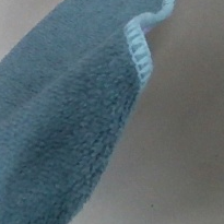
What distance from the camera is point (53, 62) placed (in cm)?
16.1

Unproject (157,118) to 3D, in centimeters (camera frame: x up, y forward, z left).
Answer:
(-0.5, 37.2, -3.8)

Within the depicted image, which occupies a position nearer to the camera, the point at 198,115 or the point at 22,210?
the point at 22,210

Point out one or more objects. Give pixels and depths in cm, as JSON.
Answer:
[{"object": "towel", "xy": [62, 109], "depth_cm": 14.2}]

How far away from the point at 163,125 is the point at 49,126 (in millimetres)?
241

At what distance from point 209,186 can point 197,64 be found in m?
0.108

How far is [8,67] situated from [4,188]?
50 millimetres

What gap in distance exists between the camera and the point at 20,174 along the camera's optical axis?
0.447 ft

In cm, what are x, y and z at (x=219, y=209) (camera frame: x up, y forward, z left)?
(-8.4, 38.6, -9.0)

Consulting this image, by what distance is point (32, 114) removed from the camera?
0.465ft

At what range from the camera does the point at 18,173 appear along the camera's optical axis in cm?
13.6

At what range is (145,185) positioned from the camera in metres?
0.398

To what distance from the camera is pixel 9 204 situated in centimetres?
13.3

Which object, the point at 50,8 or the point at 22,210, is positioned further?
the point at 50,8

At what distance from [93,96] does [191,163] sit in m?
0.251

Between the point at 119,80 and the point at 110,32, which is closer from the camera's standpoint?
the point at 119,80

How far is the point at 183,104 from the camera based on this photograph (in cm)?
36.1

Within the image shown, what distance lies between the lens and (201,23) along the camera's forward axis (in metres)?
0.334
